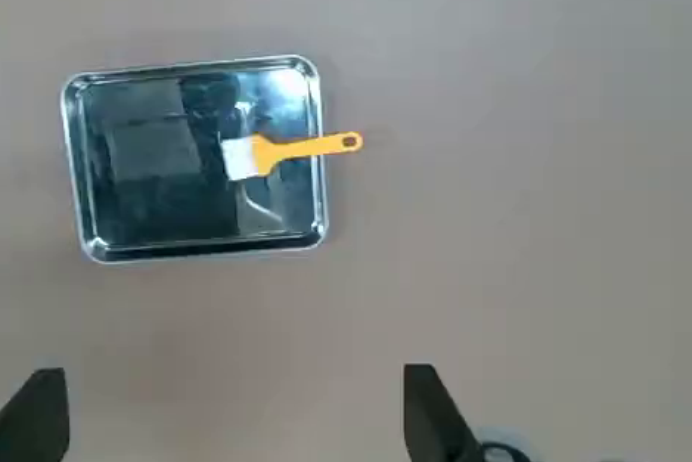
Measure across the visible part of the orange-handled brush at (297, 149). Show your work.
Physical size ≈ 14.6 cm
Opposite edges: (225, 160), (362, 140)
Apparent size = √((362 − 225)² + (160 − 140)²) = 138 px
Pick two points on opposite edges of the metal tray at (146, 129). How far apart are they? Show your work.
Physical size ≈ 20.3 cm
Opposite edges: (188, 64), (202, 252)
Apparent size = √((202 − 188)² + (252 − 64)²) = 189 px
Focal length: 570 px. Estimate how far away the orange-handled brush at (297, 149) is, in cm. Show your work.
Distance from the camera = focal length × physical size ÷ apparent size = 570 × 14.6 ÷ 138 = 60.3 cm
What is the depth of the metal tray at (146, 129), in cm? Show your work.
Distance from the camera = focal length × physical size ÷ apparent size = 570 × 20.3 ÷ 189 = 61.2 cm
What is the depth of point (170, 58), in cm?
59.8
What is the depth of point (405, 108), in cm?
60.4
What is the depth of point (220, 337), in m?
0.65
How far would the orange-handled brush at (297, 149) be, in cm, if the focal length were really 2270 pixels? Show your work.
Distance from the camera = focal length × physical size ÷ apparent size = 2270 × 14.6 ÷ 138 = 240.2 cm
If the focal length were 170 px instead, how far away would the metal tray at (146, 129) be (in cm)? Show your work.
Distance from the camera = focal length × physical size ÷ apparent size = 170 × 20.3 ÷ 189 = 18.3 cm
